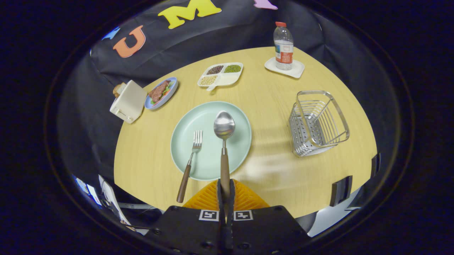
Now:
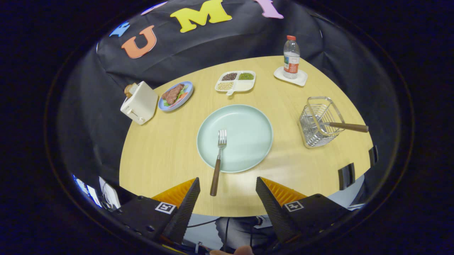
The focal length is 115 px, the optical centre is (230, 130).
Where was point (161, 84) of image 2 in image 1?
[152, 80]
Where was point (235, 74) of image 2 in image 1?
[221, 67]
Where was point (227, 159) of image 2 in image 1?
[201, 164]
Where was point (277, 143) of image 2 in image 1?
[258, 148]
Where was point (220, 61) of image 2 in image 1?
[211, 54]
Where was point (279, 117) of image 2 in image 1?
[264, 115]
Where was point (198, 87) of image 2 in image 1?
[183, 82]
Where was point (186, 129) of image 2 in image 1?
[166, 129]
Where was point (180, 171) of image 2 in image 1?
[159, 173]
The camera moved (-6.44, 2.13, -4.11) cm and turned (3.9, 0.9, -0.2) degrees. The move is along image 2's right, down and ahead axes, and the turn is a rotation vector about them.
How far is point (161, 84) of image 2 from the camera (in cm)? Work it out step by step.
In image 1: (152, 80)
Lens distortion: too large to triangulate
Depth ~ 73.5 cm
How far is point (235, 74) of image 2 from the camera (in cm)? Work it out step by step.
In image 1: (221, 67)
Lens distortion: too large to triangulate
Depth ~ 46.5 cm
